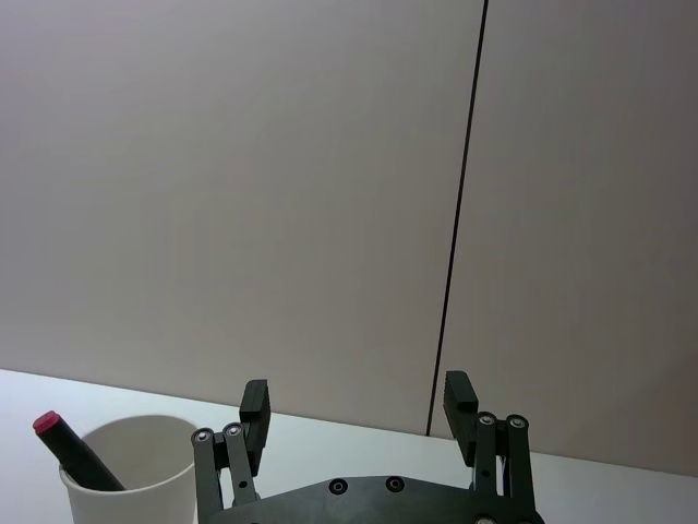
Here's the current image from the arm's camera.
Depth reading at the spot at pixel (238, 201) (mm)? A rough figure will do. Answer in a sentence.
I'd say 492 millimetres.
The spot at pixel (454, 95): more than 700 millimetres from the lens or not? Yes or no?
no
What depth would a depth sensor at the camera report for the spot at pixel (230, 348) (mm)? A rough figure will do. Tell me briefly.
Close to 539 millimetres.
